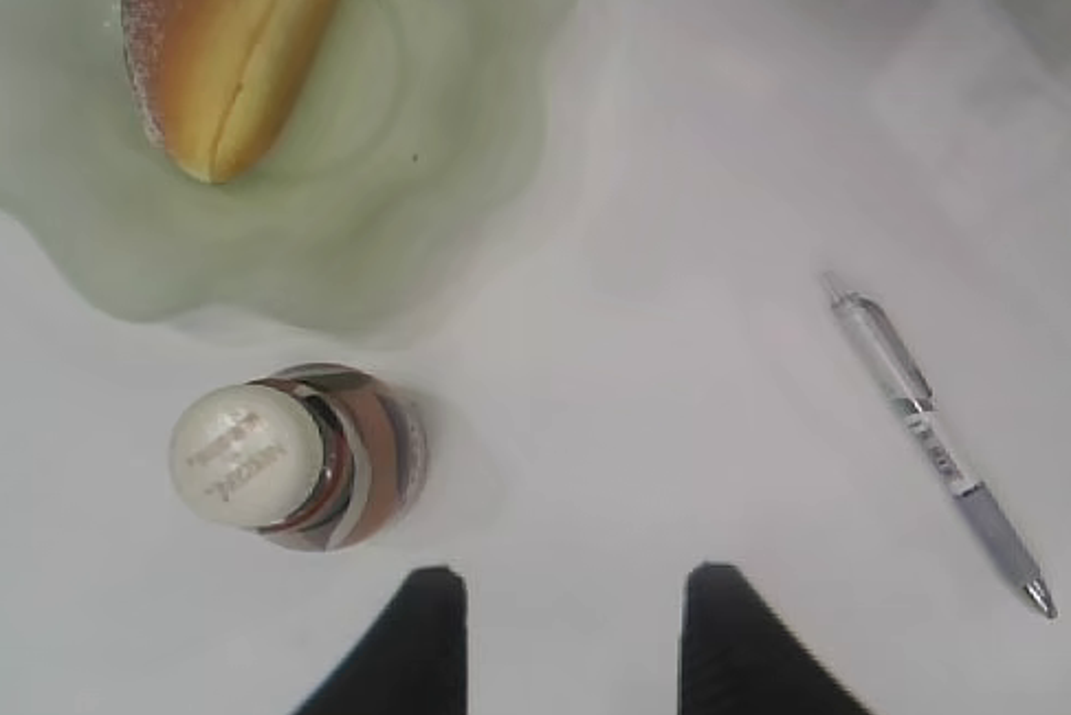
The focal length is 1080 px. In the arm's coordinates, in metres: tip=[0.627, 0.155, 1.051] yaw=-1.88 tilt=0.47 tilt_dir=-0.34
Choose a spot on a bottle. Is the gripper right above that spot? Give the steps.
Bottle: pixel (304, 456)
Going straight down, the gripper lands at: (550, 520)
Gap right in the picture ≈ -0.056 m
Gap up in the picture ≈ 0.022 m
Picture right, in the arm's axes = (cos(yaw), sin(yaw)) = (cos(-1.88), sin(-1.88)) = (-0.304, -0.953)
Picture up, in the arm's axes = (-sin(yaw), cos(yaw)) = (0.953, -0.304)
Move = gap right · picture right + gap up · picture up = -0.056 · (-0.304, -0.953) + 0.022 · (0.953, -0.304) = (0.038, 0.047) m
Goal = tip + move = (0.627, 0.155) + (0.038, 0.047) = (0.665, 0.202) m
Distance to move = √(0.038² + 0.047²) = 0.060 m
Lined up (within 0.02 m)? 0.060 ≥ 0.02, so no
